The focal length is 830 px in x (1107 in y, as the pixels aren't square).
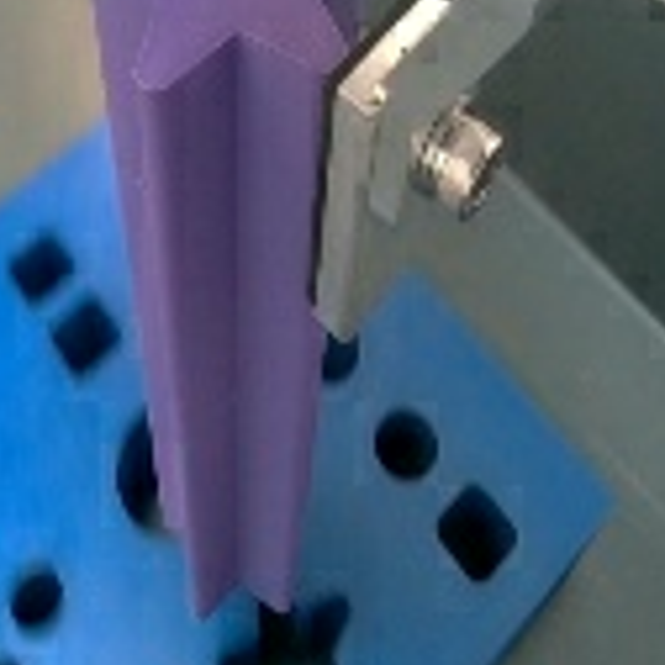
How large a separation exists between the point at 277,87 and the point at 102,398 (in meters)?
0.200

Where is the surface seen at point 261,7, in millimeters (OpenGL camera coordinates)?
(-10, 34, -116)

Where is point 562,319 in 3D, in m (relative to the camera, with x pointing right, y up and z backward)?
(0.100, 0.004, -0.384)

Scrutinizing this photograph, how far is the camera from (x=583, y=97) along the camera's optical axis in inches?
14.55

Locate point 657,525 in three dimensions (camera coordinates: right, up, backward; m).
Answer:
(0.128, -0.058, -0.347)

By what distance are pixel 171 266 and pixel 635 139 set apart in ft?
0.915

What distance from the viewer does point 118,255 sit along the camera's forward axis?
32.1 centimetres

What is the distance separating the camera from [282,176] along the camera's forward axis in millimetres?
123

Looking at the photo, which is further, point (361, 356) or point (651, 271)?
point (651, 271)

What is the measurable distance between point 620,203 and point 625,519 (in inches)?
4.07

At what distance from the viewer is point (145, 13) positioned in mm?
119

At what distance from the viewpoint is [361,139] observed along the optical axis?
0.110 metres

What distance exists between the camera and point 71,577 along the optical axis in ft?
0.873

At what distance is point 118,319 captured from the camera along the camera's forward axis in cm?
31.0

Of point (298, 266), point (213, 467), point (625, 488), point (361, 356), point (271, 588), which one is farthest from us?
point (625, 488)

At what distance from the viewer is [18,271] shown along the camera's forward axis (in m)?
0.322

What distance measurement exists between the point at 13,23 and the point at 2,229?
16.1 centimetres

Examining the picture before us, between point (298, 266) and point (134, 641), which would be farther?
point (134, 641)

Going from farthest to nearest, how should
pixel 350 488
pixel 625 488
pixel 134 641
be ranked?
pixel 625 488, pixel 350 488, pixel 134 641

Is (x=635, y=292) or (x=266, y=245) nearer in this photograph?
(x=266, y=245)

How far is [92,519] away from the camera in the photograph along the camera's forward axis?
0.275m

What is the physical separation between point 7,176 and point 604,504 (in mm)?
293

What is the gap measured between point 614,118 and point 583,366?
0.260ft
